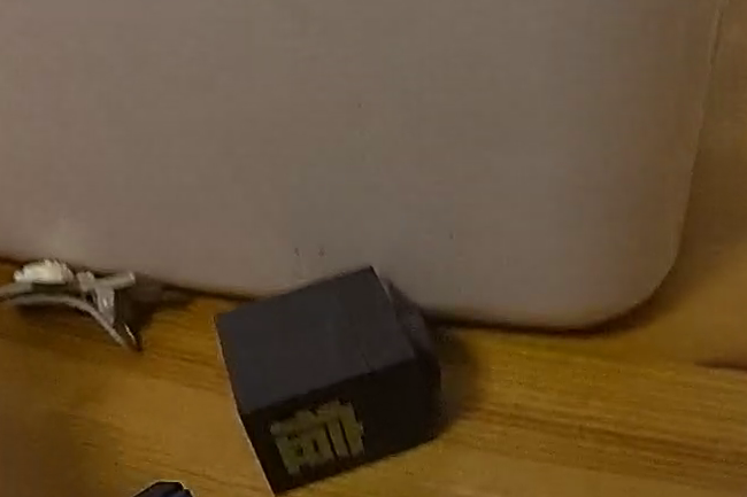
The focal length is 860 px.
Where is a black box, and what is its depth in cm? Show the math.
Location: (335, 374)
Endpoints: (237, 407), (431, 342)
Apparent size = √((431 - 237)² + (407 - 342)²) = 205 px
Actual size ≈ 4.4 cm
Depth = focal length × actual size / apparent size = 860 × 4.4 / 205 = 18.5 cm
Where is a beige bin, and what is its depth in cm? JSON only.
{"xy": [277, 26], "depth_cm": 15.6}
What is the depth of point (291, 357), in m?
0.18
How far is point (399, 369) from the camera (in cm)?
18.0
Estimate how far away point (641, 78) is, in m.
0.16
